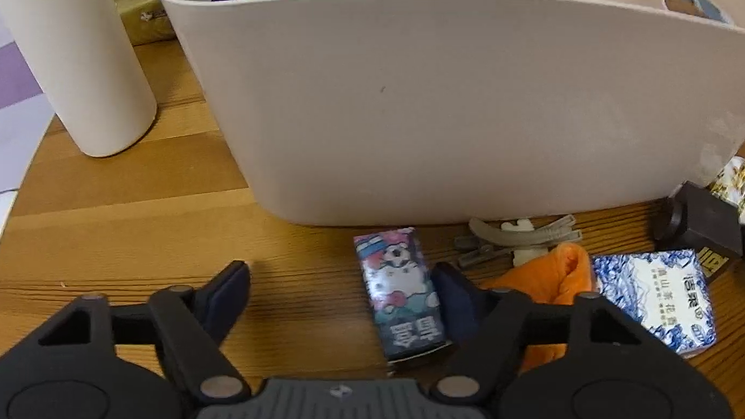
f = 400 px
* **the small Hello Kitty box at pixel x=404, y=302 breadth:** 0.9 inches
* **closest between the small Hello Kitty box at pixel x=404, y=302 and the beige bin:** the beige bin
